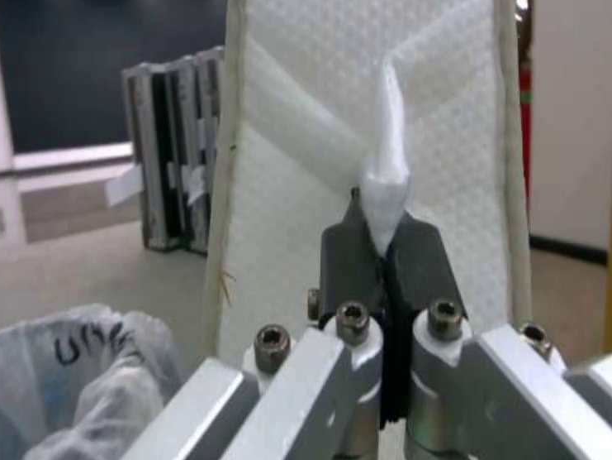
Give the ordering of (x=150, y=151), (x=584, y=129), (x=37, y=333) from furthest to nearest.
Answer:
1. (x=150, y=151)
2. (x=584, y=129)
3. (x=37, y=333)

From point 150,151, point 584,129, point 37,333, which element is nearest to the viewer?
point 37,333

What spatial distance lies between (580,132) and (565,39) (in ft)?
0.89

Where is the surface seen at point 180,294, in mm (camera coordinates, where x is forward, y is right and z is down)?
(1648, -498, 192)

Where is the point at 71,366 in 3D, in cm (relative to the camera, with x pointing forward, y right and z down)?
(36.7, -20.4, 8.9)

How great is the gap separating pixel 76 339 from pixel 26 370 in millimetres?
47

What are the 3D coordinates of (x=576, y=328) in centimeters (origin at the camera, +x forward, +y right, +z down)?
(105.6, 75.4, 20.6)

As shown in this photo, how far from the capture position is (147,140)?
201.1 cm

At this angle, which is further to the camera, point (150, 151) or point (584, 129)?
point (150, 151)

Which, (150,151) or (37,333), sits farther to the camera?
(150,151)

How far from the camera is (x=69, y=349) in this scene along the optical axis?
14.48 inches

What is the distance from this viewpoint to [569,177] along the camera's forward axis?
1.46m

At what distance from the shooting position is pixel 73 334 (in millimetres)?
368

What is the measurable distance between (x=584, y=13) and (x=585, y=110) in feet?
0.85

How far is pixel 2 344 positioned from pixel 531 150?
171.7cm

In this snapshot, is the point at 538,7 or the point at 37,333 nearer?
the point at 37,333

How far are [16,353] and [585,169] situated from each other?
167.6cm

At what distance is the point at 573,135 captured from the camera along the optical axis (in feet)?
4.68

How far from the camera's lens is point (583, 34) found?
135.5 cm

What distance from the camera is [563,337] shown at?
40.55 inches

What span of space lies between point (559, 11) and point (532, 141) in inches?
14.80

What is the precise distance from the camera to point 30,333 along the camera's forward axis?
374mm

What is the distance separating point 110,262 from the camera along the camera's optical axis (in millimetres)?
2071
